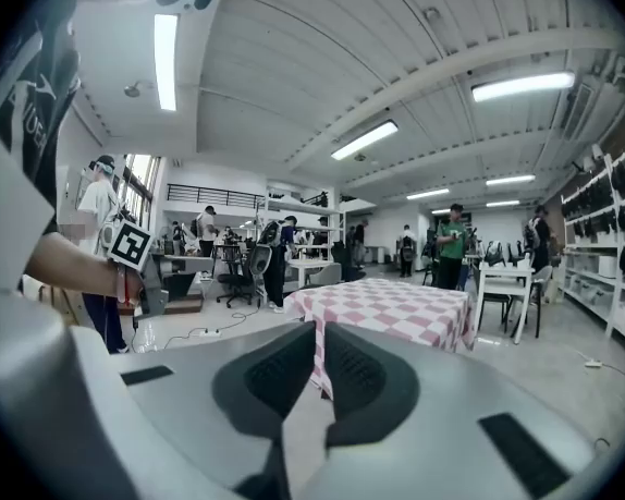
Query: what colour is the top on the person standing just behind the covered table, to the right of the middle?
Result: their top is green.
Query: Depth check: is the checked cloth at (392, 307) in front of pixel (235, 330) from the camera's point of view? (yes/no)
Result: Yes
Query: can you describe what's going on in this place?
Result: it's a big, bright indoor workspace with long ceiling lights, and several people are standing around in it. there are tables, chairs and shelves about, with a gripper's jaws up close at the bottom. someone's arm is also reaching in from the left.
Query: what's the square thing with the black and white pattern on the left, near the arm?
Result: it's a printed marker tag, the kind cameras use for tracking.
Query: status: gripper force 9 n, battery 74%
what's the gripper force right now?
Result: it's 9 n
